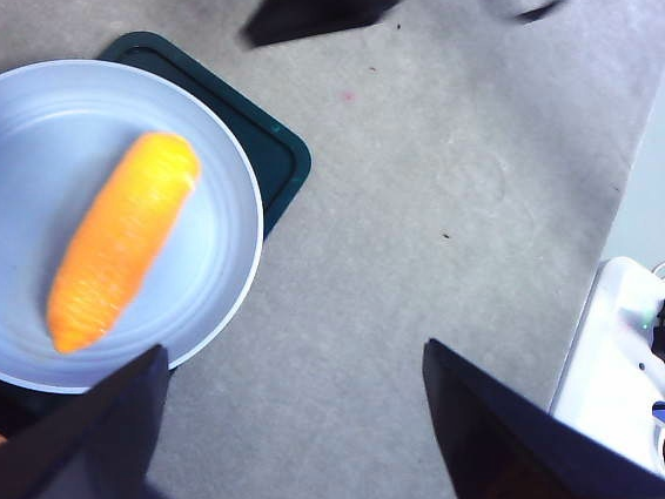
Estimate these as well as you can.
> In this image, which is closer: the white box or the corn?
the corn
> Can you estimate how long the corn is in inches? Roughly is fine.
6in
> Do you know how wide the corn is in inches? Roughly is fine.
2in
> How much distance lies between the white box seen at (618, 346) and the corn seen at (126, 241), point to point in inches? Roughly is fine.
15in
